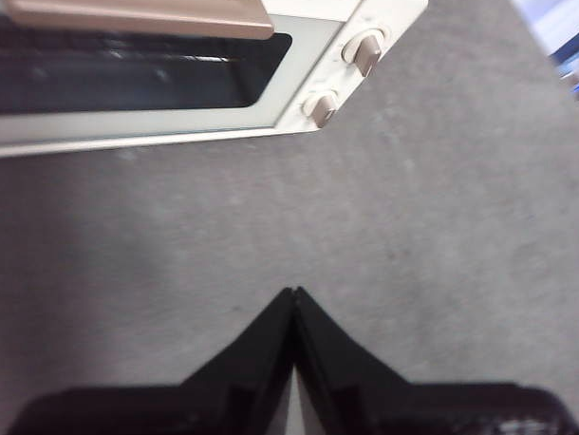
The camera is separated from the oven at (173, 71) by 12.4 inches.
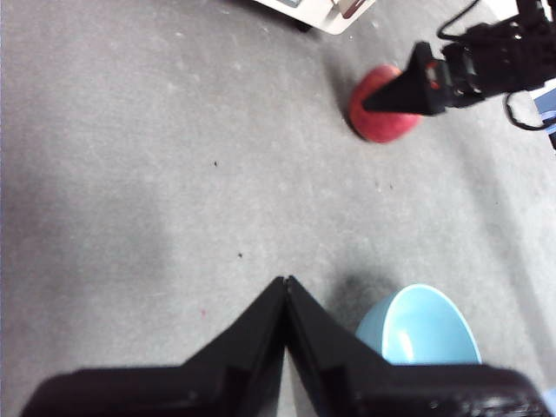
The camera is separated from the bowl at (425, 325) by 13.8 inches.
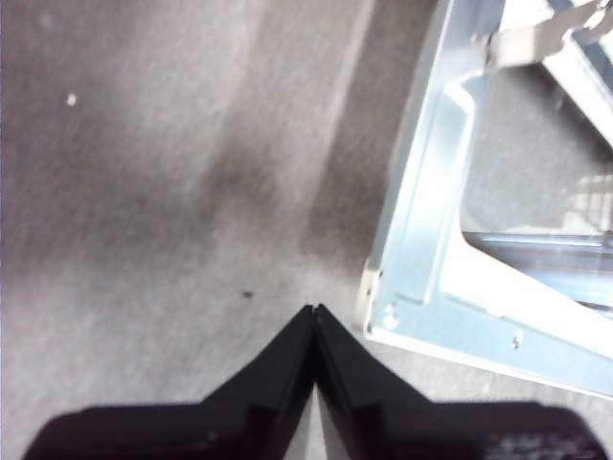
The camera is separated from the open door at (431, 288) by 5.7 inches.
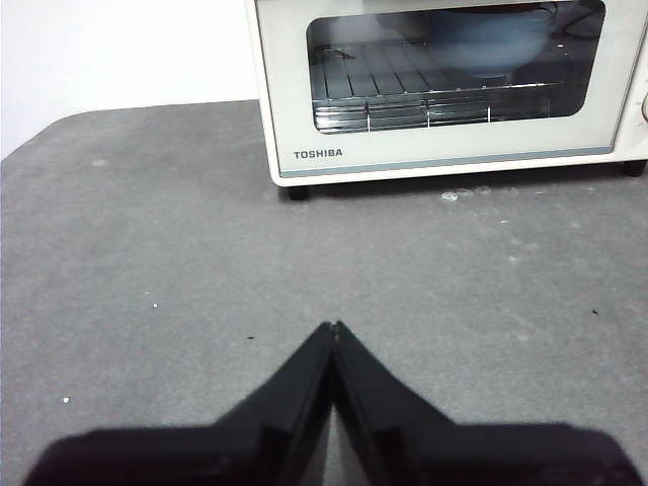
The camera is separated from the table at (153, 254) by 14.7 inches.
